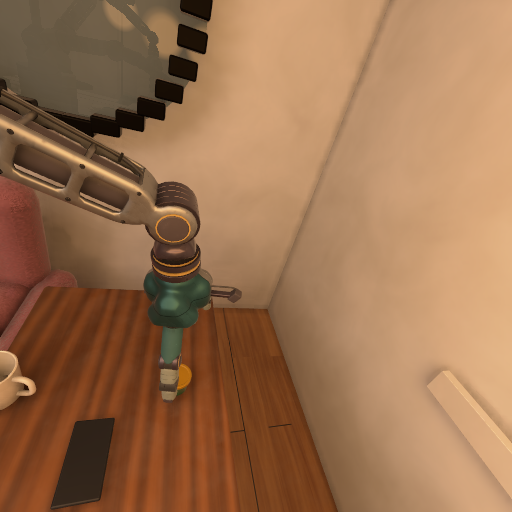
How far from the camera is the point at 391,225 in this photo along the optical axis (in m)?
1.106

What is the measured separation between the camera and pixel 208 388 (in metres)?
0.695

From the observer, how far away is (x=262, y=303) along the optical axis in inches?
87.28

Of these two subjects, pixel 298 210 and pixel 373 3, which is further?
pixel 298 210

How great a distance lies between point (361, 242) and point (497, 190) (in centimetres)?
55.1

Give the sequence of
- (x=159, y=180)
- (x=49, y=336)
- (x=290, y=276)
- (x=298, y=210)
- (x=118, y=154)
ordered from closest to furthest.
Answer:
(x=118, y=154)
(x=49, y=336)
(x=159, y=180)
(x=298, y=210)
(x=290, y=276)

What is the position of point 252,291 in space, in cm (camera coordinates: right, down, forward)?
(-2.8, 27.9, 211.1)

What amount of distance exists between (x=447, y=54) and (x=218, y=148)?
1010 millimetres

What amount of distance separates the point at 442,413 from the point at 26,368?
116.8cm

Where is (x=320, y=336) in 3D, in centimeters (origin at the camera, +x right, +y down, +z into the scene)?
(36.3, 45.2, 150.9)

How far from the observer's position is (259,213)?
5.644 feet

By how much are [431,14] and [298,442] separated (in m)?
2.023

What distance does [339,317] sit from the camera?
1367 millimetres

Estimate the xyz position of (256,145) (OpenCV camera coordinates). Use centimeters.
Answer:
(0.3, -60.5, 147.0)

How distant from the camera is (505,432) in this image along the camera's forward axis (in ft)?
2.285

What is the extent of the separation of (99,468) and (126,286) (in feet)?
4.752

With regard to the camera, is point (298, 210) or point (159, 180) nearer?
point (159, 180)

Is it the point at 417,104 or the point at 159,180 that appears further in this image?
the point at 159,180

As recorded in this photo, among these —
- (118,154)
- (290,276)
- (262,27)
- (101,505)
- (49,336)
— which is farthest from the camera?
(290,276)

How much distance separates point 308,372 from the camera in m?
1.592

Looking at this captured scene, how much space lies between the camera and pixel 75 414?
573 mm

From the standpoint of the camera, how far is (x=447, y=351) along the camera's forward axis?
85.2cm

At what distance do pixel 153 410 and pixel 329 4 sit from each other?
1.673m
